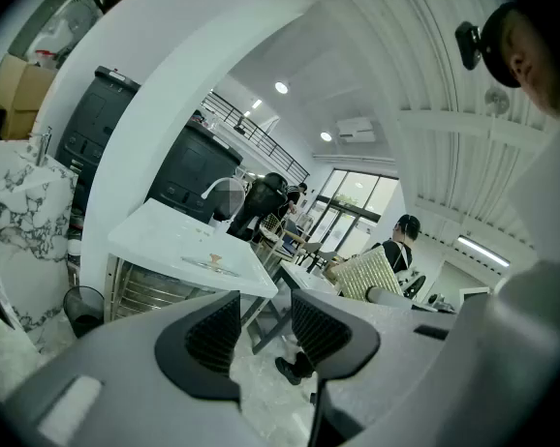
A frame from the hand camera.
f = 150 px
The lid @ (213, 260) has a depth from the camera of 703 mm.
Out of the spot at (369, 222) and the spot at (292, 86), the one further from the camera is the spot at (369, 222).
The spot at (361, 198) appears at a camera distance of 6275 mm.
As the crow flies, the spot at (162, 130) to the lid @ (213, 260) is 654 mm.
The camera is separated from the spot at (237, 227) by 1534 mm.
The camera's distance to the spot at (193, 234) comes out to 738 mm.
